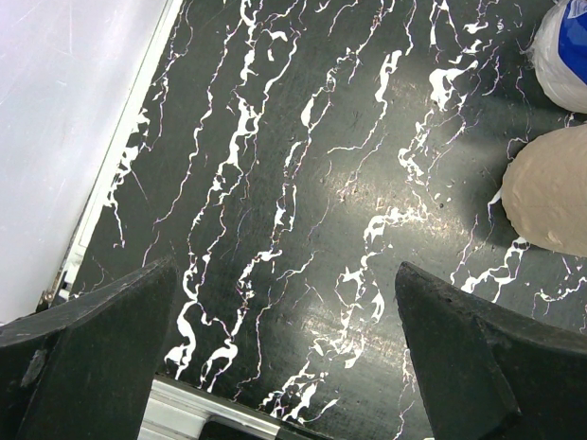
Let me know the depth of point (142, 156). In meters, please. The depth is 0.348 m.
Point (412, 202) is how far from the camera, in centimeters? It's roughly 35.3 cm from the lens.
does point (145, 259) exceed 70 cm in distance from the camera no
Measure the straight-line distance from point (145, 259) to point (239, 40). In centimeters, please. It comes to 22.6 cm.
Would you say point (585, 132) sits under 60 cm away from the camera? yes
